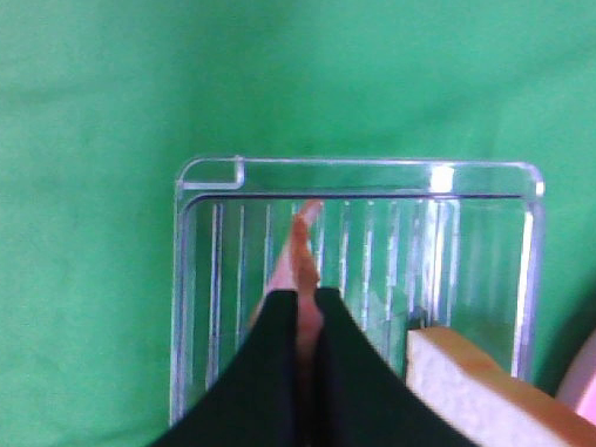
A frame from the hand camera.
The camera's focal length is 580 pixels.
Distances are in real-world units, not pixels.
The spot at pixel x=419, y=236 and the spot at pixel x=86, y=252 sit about 5.6 in from each other.
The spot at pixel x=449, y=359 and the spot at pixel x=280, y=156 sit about 4.2 in from each other.
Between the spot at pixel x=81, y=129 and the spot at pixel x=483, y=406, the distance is 7.2 in.
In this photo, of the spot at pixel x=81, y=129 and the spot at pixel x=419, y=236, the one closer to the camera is the spot at pixel x=81, y=129.
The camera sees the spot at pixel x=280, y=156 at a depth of 9.4 in.
